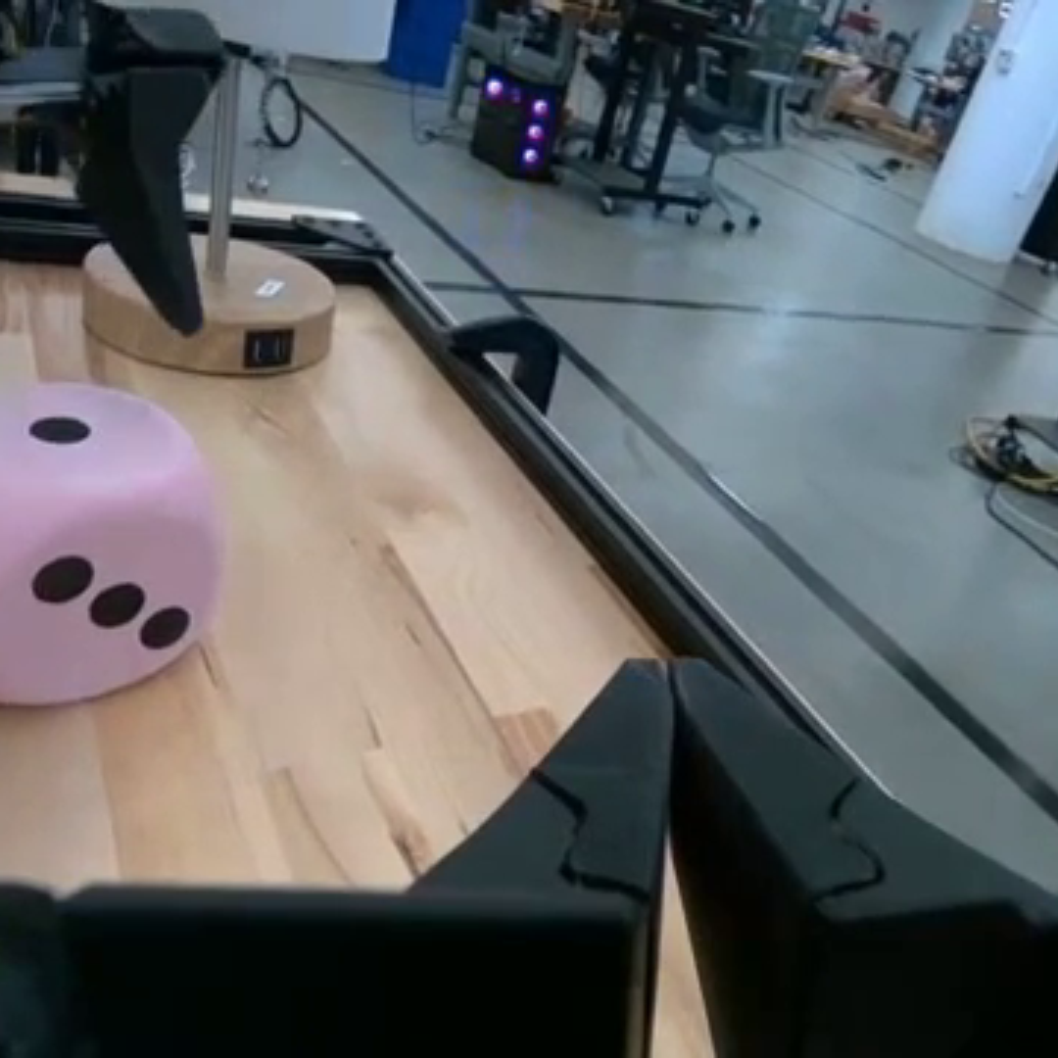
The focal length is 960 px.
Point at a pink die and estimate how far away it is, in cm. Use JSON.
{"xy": [48, 480], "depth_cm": 27.4}
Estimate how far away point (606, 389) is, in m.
2.947
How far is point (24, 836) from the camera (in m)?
0.267
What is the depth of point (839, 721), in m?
1.861
